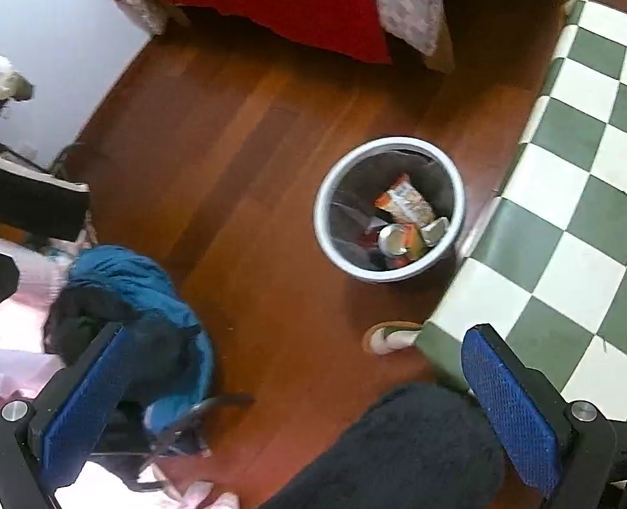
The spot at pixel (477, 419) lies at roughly 303 millimetres from the camera.
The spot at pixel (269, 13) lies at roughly 1041 millimetres from the camera.
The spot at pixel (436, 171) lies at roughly 638 millimetres from the camera.
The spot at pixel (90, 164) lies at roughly 1573 millimetres from the camera.
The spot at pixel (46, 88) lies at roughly 1403 millimetres from the camera.
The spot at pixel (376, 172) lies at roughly 713 millimetres from the camera.
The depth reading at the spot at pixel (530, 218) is 362 millimetres.
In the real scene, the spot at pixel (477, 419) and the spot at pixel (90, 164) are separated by 1816 millimetres, point to point.
